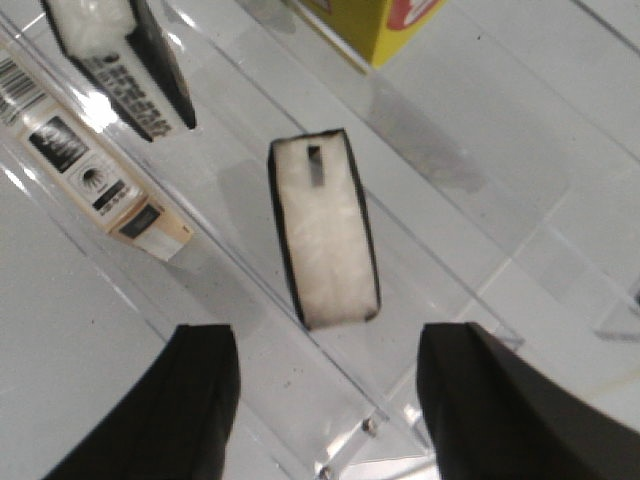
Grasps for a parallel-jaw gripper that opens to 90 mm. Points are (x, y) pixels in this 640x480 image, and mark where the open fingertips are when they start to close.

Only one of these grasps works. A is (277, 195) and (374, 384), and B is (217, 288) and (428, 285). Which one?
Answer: B

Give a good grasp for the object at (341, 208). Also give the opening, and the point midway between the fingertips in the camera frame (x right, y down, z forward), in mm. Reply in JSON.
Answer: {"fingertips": [[247, 258], [391, 225]], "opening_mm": 50, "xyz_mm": [1, 4, 164]}

